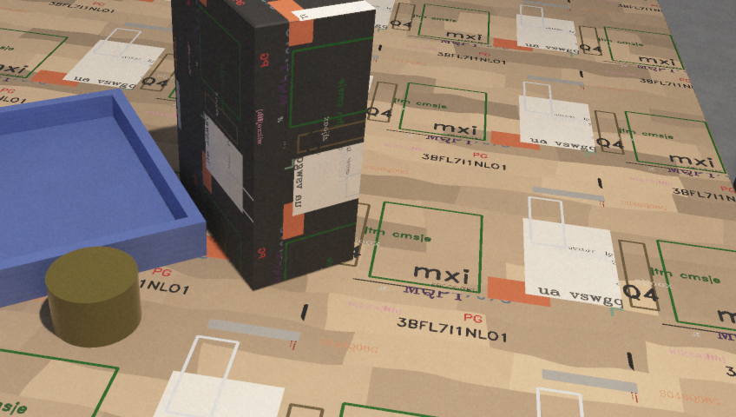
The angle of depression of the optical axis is 35°.
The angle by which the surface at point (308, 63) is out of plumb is 0°.
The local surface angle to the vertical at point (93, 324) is 0°.
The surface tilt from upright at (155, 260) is 0°.
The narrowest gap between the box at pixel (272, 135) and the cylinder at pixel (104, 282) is 5.1 cm.
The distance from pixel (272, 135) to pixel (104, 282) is 9.6 cm.
